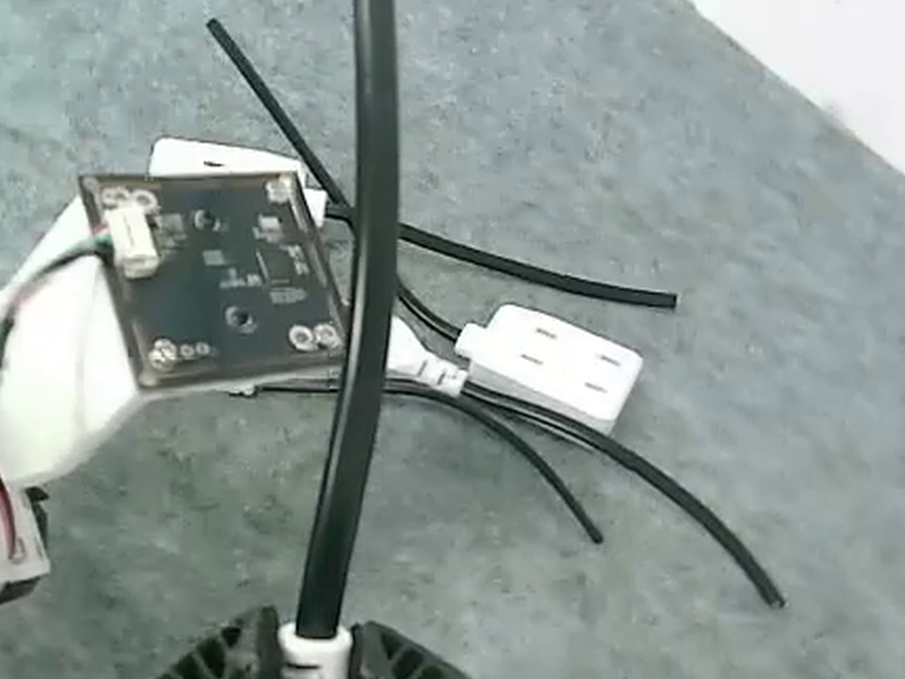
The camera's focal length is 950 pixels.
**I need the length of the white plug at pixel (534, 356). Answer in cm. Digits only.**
6.2

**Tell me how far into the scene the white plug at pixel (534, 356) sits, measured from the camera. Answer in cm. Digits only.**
32.1

